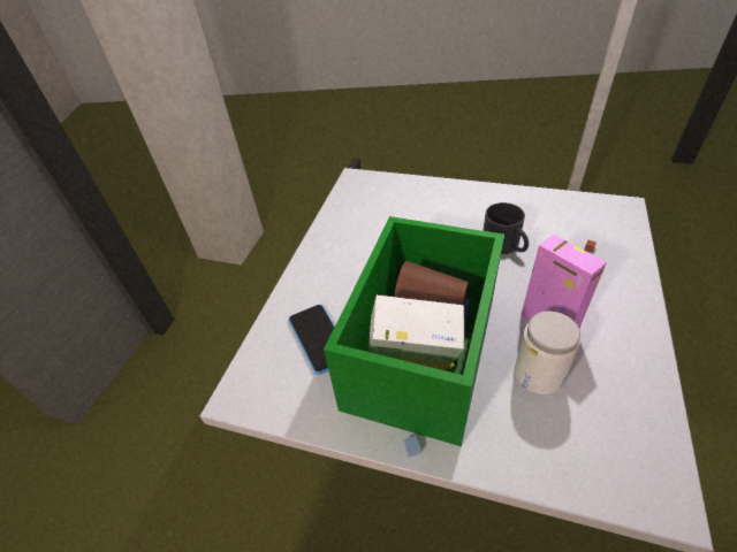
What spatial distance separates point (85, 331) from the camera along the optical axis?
1.648 meters

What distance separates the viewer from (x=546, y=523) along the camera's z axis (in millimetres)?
1345

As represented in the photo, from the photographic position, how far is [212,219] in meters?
2.046

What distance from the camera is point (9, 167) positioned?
4.289ft

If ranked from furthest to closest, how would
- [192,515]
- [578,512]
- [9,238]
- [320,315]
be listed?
[192,515], [9,238], [320,315], [578,512]

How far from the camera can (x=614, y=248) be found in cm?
96.1

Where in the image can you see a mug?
[507, 217]

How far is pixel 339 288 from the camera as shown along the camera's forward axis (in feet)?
3.079

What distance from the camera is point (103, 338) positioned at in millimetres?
1729

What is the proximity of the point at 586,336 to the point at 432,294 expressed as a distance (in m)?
0.307

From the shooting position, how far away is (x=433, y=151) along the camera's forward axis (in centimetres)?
283.6

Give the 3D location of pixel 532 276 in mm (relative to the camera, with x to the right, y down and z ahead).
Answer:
(278, 1, 779)

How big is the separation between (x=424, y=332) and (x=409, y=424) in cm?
16.1

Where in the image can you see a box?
(562, 280)

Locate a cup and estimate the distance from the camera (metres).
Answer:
(430, 285), 0.729 metres

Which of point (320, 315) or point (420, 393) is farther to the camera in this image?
point (320, 315)

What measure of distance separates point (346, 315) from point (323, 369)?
173 mm

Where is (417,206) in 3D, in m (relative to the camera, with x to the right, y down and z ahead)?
(0.118, -0.168, 1.111)

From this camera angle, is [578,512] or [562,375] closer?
[578,512]

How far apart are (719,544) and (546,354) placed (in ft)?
3.721
